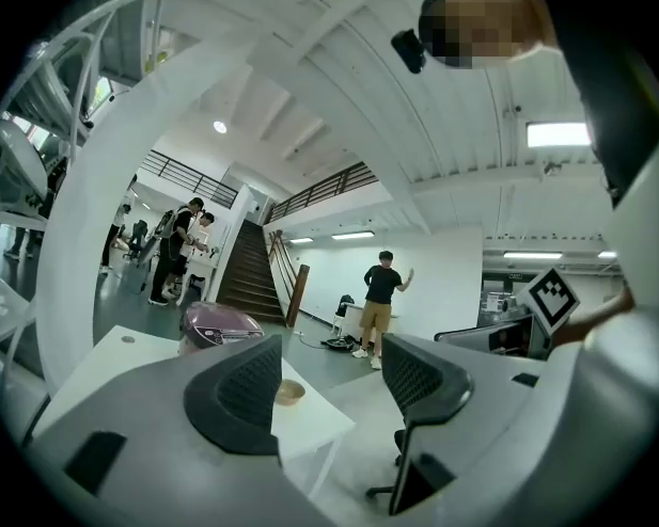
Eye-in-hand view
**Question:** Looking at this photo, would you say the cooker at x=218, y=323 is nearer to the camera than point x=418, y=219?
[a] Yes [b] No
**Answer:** [a]

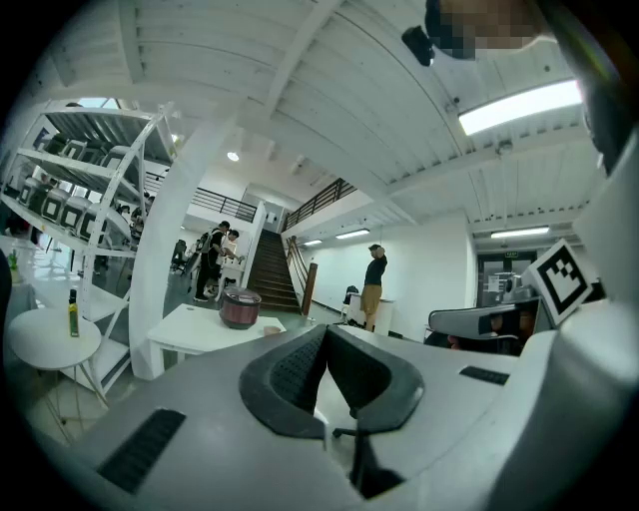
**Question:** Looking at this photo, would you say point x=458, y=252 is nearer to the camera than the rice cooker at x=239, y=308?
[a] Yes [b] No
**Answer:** [b]

